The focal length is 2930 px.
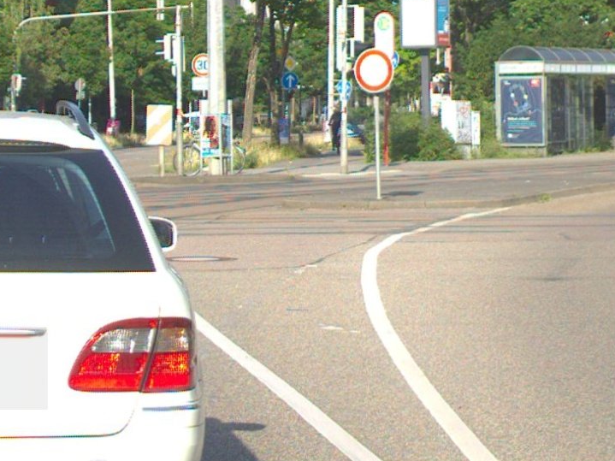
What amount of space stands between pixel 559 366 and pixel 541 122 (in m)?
62.0

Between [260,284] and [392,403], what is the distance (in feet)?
29.2

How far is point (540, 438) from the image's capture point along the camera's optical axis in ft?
44.2

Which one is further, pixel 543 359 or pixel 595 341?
pixel 595 341

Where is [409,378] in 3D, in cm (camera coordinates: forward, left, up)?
(1623, -56, -81)

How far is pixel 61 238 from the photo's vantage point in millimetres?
8094

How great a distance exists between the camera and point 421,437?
13419mm

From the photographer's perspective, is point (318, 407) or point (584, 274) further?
point (584, 274)

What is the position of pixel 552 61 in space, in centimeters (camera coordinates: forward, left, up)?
(7862, -658, 452)

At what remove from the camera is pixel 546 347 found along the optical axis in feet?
59.0

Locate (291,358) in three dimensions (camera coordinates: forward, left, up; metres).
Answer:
(17.35, 0.10, -0.75)

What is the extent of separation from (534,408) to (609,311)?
6.30 metres

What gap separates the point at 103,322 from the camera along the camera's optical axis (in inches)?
316

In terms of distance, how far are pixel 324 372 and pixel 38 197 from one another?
8269 millimetres

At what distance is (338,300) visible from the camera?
2183 centimetres

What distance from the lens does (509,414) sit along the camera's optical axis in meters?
14.3

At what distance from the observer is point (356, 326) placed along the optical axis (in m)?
19.7

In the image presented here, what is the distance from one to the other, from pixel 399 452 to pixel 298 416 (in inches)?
56.8

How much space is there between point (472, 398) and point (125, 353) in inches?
286

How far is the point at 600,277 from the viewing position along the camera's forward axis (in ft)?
81.9

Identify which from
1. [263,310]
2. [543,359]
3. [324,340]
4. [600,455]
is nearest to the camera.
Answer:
[600,455]

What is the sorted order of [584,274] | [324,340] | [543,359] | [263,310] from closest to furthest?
[543,359]
[324,340]
[263,310]
[584,274]
